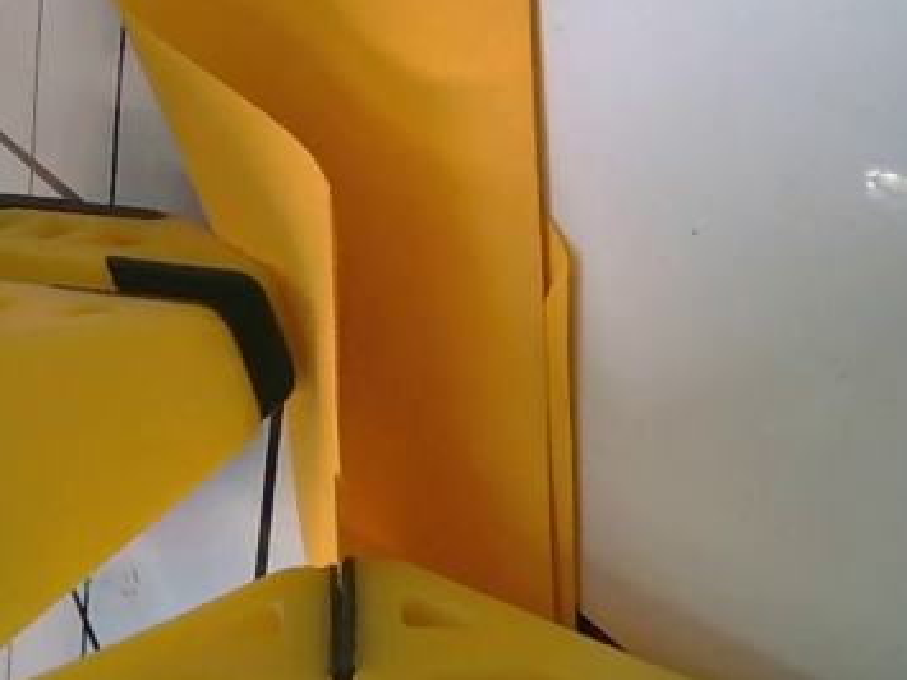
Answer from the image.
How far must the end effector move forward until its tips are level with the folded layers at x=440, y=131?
3.0 cm.
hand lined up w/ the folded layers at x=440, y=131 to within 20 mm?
No.
